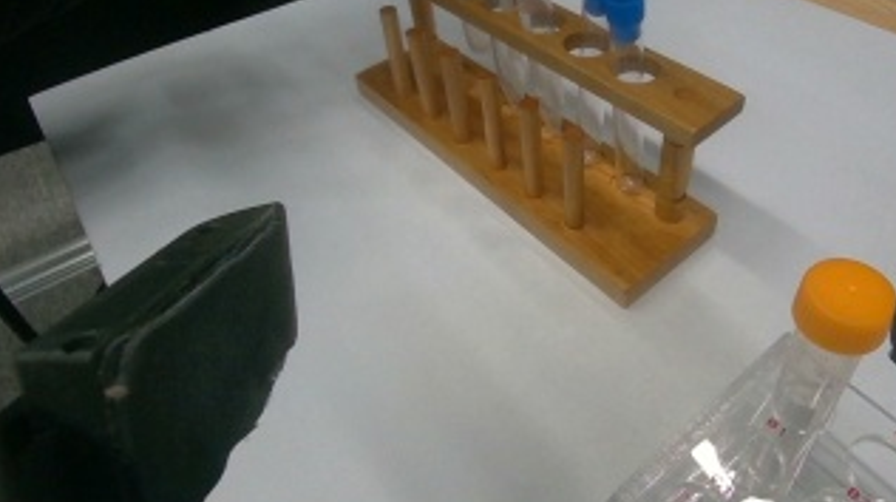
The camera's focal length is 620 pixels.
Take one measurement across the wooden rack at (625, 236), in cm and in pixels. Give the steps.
Real size ≈ 20.8 cm
Opposite edges: (388, 53), (716, 217)
Apparent size = √((716 − 388)² + (217 − 53)²) = 367 px
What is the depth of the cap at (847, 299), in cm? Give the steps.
Real size ≈ 2.1 cm
Opposite edges: (827, 346), (862, 265)
Apparent size = √((862 − 827)² + (346 − 265)²) = 88 px
Distance from the camera = focal length × real size ÷ apparent size = 620 × 2.1 ÷ 88 = 14.8 cm
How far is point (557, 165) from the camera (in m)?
0.334
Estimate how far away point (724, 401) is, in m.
0.173
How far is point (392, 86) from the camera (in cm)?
39.5
